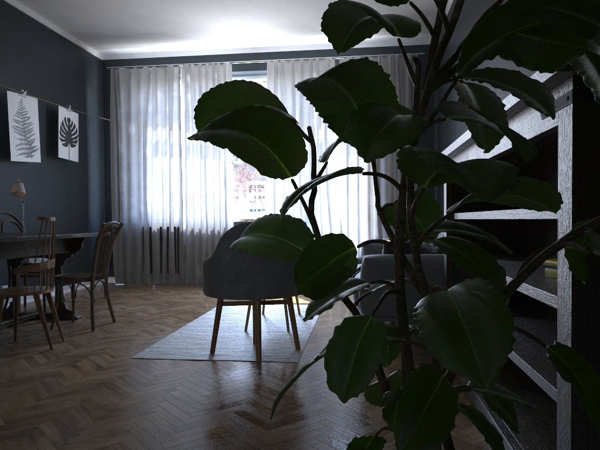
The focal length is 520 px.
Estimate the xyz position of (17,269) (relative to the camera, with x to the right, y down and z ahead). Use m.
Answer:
(-1.74, 0.22, 3.20)

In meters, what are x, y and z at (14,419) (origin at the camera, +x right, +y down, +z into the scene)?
(-1.18, 0.77, 2.15)

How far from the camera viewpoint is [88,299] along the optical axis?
214 inches

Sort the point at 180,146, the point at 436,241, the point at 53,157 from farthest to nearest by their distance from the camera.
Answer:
the point at 180,146
the point at 53,157
the point at 436,241

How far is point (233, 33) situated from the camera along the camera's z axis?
605 centimetres

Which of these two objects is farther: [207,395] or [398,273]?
[207,395]

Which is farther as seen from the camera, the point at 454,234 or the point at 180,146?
the point at 180,146

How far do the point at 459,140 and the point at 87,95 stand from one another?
5.57 metres

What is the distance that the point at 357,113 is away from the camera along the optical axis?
749 mm

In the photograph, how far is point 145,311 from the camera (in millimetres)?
4699

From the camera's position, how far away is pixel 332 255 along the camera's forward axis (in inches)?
34.1

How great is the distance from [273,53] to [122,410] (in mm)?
5319

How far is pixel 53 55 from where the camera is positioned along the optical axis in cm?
578

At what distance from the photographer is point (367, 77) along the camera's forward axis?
2.74 ft

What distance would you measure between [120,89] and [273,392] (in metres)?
5.39

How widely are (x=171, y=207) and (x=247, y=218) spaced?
0.96m

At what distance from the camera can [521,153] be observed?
0.66 meters

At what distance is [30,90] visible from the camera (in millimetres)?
5388

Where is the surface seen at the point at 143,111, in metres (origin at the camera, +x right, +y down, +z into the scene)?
(-1.99, -1.55, 6.61)

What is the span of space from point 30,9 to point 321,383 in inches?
197

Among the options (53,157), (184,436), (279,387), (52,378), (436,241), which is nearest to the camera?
(436,241)

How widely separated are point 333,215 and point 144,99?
2822 millimetres

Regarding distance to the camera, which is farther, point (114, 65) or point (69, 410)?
point (114, 65)
